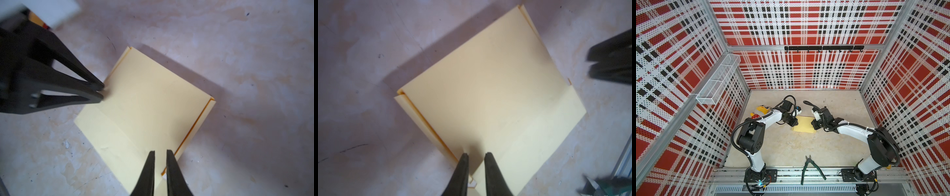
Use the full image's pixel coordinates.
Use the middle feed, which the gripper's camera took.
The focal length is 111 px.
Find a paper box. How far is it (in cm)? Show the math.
Position in the image: (496, 101)
Opposite edges: (453, 51), (530, 178)
Size in pixels = sqrt((530 - 453)^2 + (178 - 51)^2) = 149 px
Physical size ≈ 14.2 cm
Depth = focal length * physical size / size in pixels = 111 * 14.2 / 149 = 10.6 cm
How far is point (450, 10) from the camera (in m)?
0.141
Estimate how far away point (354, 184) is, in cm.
11.4
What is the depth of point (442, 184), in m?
0.138
